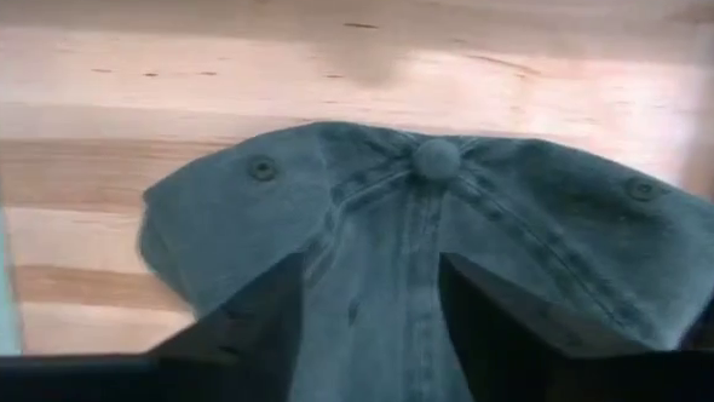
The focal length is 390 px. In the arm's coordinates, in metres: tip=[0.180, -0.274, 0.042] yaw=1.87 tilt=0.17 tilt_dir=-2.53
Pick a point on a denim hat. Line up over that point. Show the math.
Denim hat: pixel (493, 250)
Going straight down, the gripper lands at: (375, 234)
Offset right in the picture ≈ 0.041 m
Offset up in the picture ≈ -0.005 m
Picture right, in the arm's axes = (cos(yaw), sin(yaw)) = (cos(1.87), sin(1.87)) = (-0.295, 0.956)
Picture up, in the arm's axes = (-sin(yaw), cos(yaw)) = (-0.956, -0.295)
Move = offset right × picture right + offset up × picture up = 0.041 × (-0.295, 0.956) + (-0.005) × (-0.956, -0.295) = (-0.007, 0.041) m
Target = tip + move = (0.180, -0.274) + (-0.007, 0.041) = (0.173, -0.233) m
Distance to move = √((-0.007)² + 0.041²) = 0.042 m
Lined up before moving (within 0.02 m)? 0.042 ≥ 0.02, so no
